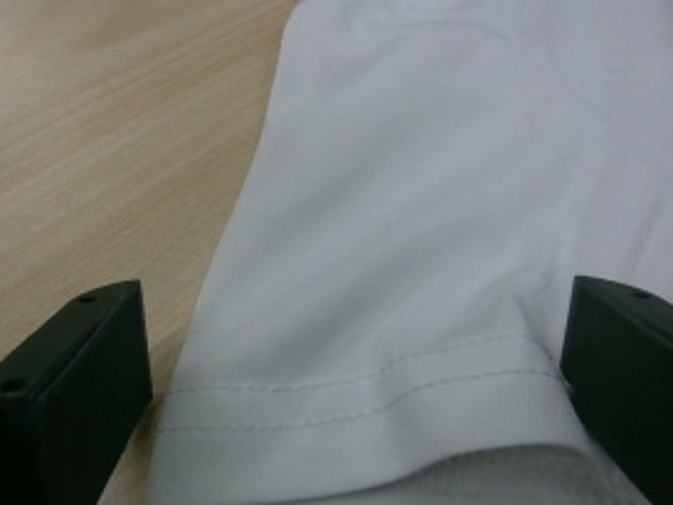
Q1. farther from camera: the spot at 267,434 than the spot at 523,225? Answer yes or no.
A1. no

Q2. How far back from the lens is the spot at 250,279 (millimeters)? Just the number.
A2. 106

Q3. Is the spot at 489,195 more in the foreground than the spot at 462,84? Answer yes or no.
A3. yes

